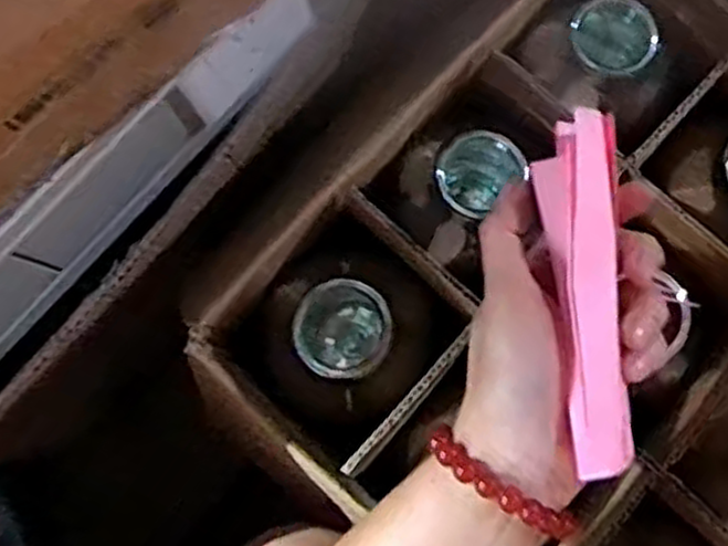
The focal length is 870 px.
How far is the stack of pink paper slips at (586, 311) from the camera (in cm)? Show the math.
Edge pixels: (574, 111), (596, 481)
Real size ~ 15.0 cm
Size in pixels = sqrt((596 - 574)**2 + (481 - 111)**2) = 371 px
Distance = focal length * real size / size in pixels = 870 * 15.0 / 371 = 35.2 cm
